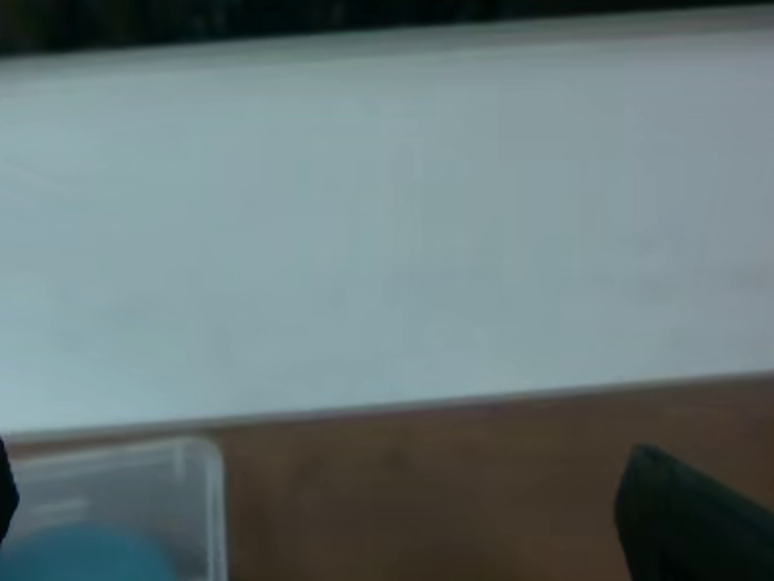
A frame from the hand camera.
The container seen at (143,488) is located 39.0cm from the end effector's fingertips.
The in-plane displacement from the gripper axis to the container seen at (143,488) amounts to 11.6cm left and 26.0cm down.
